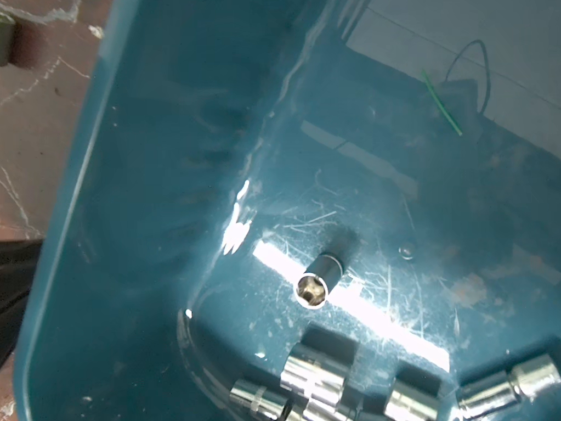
Q: Camera-wise, the point at column 299, row 344 or the point at column 511, row 231, which is closer?
A: point at column 511, row 231
Q: Relative to the camera, is the storage box located at column 148, row 132 nearer than the sockets located at column 316, row 377? True or false?
A: True.
Q: The point at column 333, row 372 or the point at column 255, row 301: which one is farther away from the camera?
A: point at column 255, row 301
